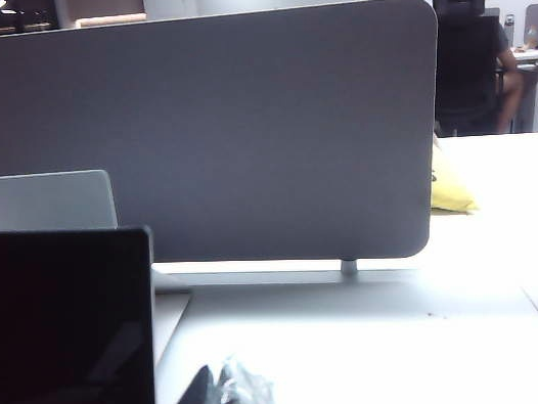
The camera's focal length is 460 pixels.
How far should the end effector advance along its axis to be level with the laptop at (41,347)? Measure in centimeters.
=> 12.0 cm
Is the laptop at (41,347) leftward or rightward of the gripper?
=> left
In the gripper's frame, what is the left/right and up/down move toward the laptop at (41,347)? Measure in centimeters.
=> left 12.2 cm / down 14.2 cm
